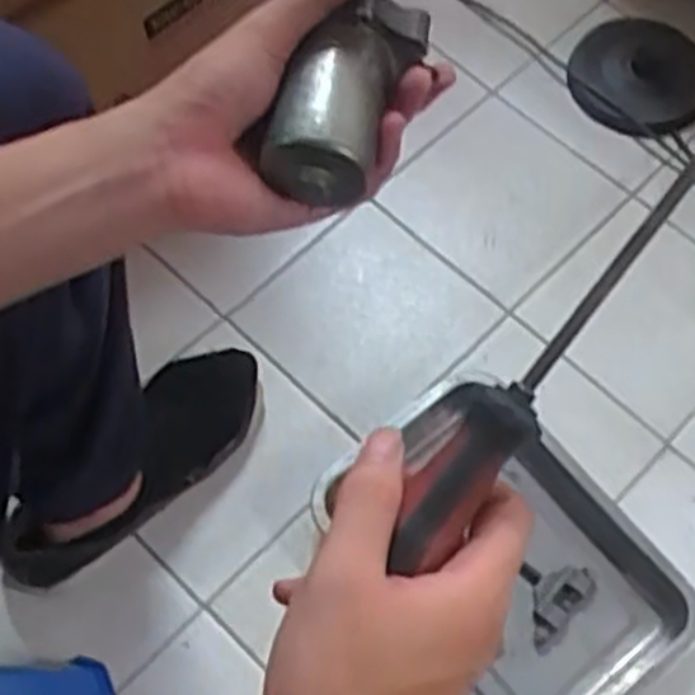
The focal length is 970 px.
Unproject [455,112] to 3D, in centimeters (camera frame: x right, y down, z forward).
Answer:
(11.5, -25.0, 102.7)

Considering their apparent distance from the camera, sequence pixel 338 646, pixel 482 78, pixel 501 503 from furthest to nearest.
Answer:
1. pixel 482 78
2. pixel 501 503
3. pixel 338 646

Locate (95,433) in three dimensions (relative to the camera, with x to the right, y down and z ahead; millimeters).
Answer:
(-177, 61, 704)

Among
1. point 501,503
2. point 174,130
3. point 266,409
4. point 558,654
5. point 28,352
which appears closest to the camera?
point 501,503

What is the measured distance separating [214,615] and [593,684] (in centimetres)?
32.7

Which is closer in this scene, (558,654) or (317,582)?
(317,582)

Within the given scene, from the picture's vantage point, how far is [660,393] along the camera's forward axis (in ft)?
2.950

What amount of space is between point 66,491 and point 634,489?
481 millimetres

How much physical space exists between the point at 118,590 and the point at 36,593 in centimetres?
6.5

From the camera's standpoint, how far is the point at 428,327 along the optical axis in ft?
3.046

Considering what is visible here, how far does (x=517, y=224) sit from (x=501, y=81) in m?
0.168

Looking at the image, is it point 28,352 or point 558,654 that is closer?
point 28,352

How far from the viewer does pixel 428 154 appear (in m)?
1.018

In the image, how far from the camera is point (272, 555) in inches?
33.46

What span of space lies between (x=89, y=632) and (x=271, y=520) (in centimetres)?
17.3

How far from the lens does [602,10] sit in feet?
3.519

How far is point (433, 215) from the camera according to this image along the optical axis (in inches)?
38.87

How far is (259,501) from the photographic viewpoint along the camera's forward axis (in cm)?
88.0

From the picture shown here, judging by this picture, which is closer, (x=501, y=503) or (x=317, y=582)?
(x=317, y=582)

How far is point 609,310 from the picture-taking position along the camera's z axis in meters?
0.928

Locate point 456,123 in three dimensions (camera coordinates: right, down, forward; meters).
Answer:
(0.116, -0.237, 1.022)

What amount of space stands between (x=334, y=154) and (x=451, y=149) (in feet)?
2.080

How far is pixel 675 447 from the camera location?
88.3cm
